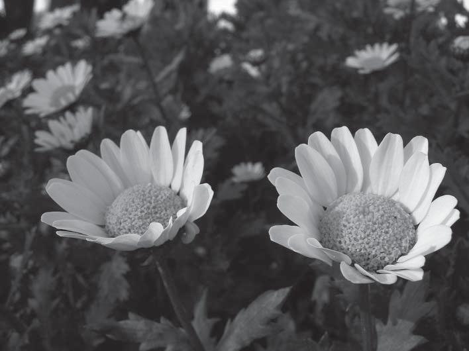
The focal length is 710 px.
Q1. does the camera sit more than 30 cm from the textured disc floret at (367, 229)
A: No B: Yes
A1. A

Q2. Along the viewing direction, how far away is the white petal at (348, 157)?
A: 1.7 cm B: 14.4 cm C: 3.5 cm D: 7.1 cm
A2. B

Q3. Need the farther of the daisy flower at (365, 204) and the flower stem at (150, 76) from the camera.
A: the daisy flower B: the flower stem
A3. B

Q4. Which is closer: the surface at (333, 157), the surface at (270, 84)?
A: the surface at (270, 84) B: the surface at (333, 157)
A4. B

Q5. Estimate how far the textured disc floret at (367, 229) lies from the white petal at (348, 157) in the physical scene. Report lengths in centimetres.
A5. 1.7 cm

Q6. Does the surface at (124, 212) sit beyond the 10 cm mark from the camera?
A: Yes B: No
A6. A

